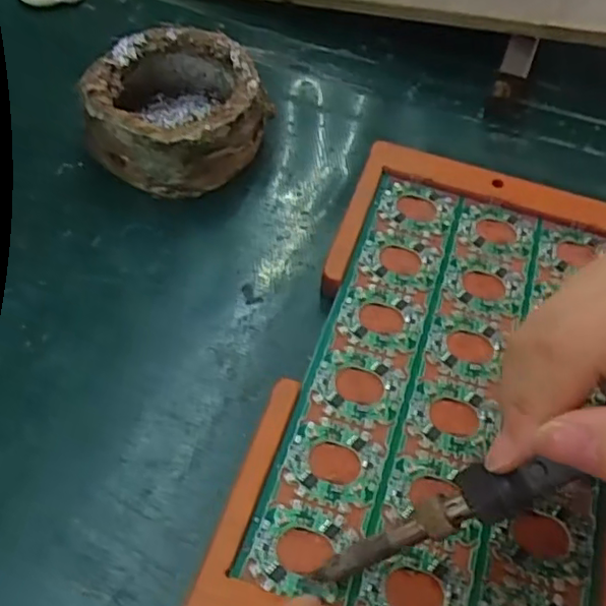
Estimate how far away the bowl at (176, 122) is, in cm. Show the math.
Opposite edges: (83, 111), (274, 111)
Physical span ≈ 9.6 cm
Span in pixels = 274 - 83 = 191 px
Focal length ≈ 650 px
Depth = focal length · physical span / span in pixels = 650 · 9.6 / 191 = 32.7 cm
